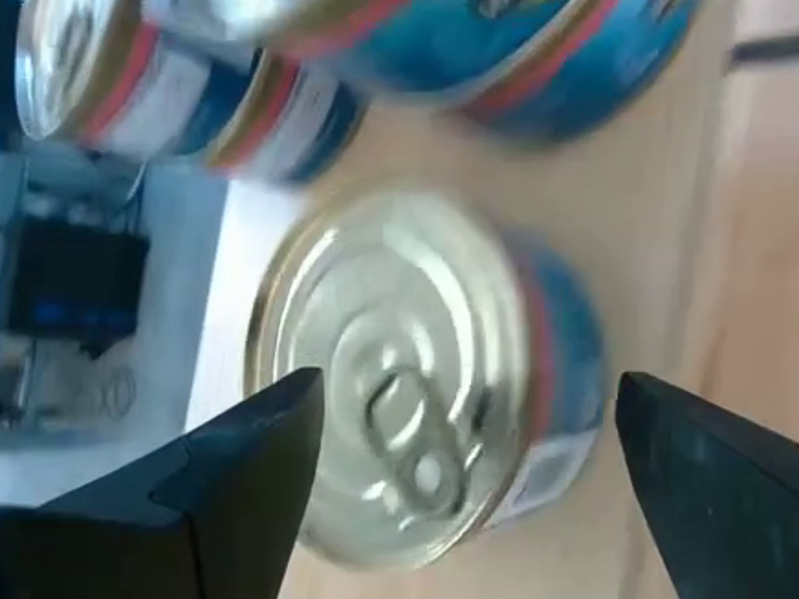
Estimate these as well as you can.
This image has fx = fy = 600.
In this image, which way should the gripper move vertically to get farther from the blue-and-red labelled tin at (442, 26)? Select up or down.
A. up
B. down
B.

Take the can at (515, 380) as the reference point: in the frame, is the blue-and-red labelled tin at (442, 26) up or down from it?
A. down
B. up
B.

